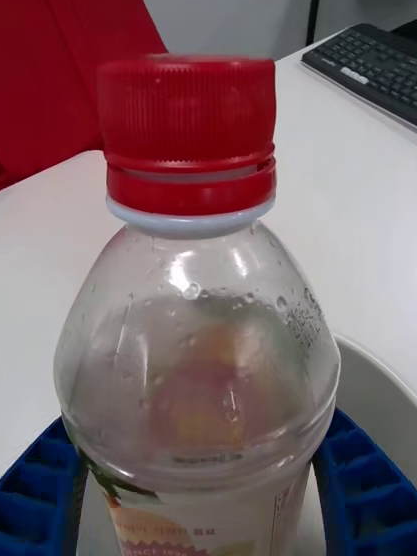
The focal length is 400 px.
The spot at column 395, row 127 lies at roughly 66.4 centimetres from the camera.
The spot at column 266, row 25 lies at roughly 161.3 centimetres from the camera.
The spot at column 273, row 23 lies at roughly 162.3 centimetres from the camera.
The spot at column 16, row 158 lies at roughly 68.1 centimetres from the camera.
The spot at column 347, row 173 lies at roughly 61.7 centimetres from the camera.
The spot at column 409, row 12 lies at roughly 188.0 centimetres from the camera.
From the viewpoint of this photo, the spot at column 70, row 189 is 64.3 centimetres away.
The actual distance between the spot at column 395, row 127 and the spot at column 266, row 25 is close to 122.8 centimetres.
